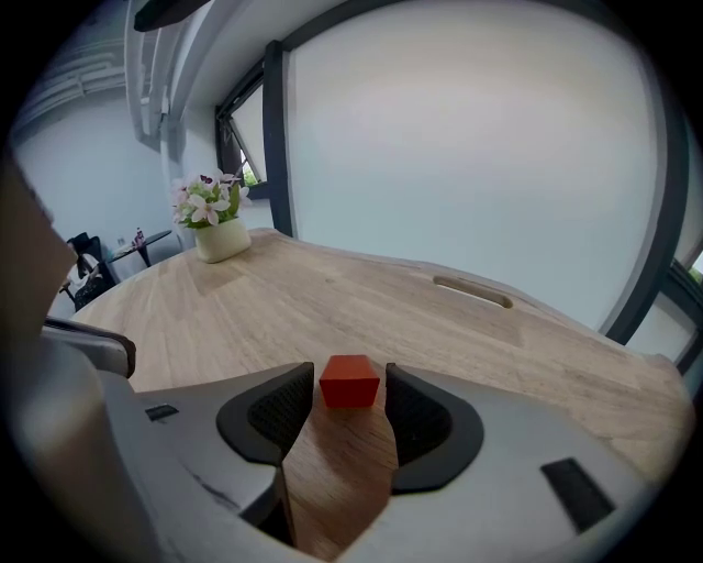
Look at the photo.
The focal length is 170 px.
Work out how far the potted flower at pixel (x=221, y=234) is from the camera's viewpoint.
Roughly 28.1 cm
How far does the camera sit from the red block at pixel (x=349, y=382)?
Roughly 7.8 cm
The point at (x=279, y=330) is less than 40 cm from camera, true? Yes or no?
Yes
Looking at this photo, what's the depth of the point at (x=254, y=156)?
Roughly 108.9 cm
